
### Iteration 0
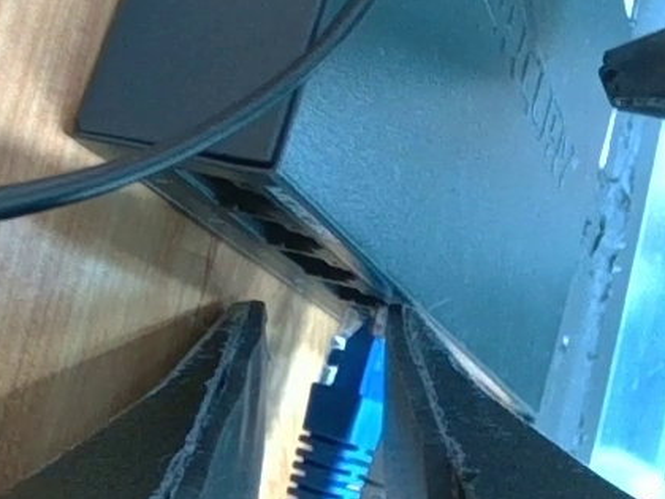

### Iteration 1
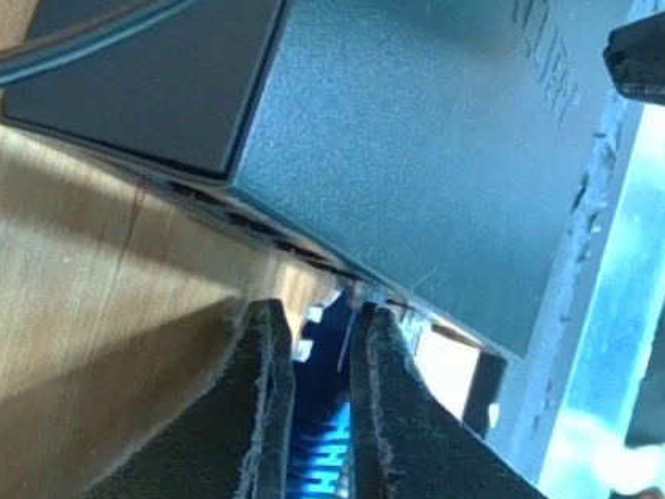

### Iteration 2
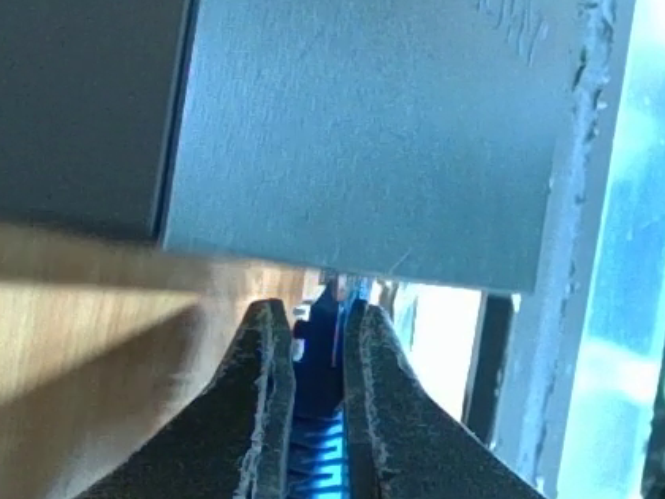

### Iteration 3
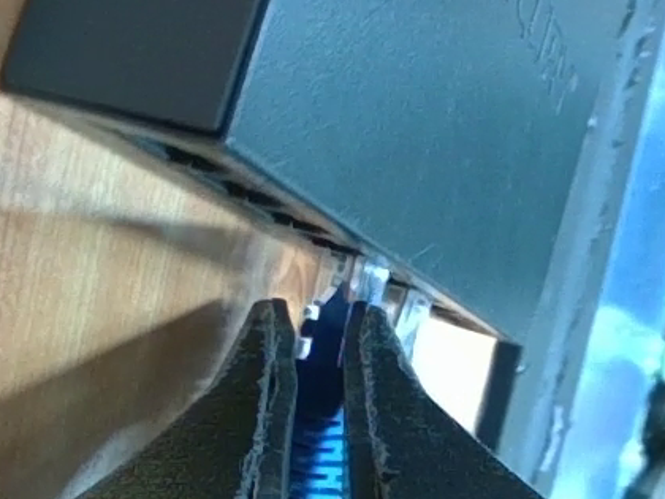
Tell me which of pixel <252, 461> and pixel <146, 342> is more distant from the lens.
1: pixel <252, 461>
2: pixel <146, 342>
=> 2
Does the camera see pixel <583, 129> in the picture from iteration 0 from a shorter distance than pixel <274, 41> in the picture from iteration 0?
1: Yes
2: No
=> 2
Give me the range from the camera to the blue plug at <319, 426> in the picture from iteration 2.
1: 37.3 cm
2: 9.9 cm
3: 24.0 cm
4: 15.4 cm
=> 2
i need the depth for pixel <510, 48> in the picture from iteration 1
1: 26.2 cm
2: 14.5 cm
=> 2
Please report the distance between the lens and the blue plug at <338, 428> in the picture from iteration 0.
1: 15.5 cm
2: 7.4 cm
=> 1
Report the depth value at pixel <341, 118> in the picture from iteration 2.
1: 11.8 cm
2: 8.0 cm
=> 1
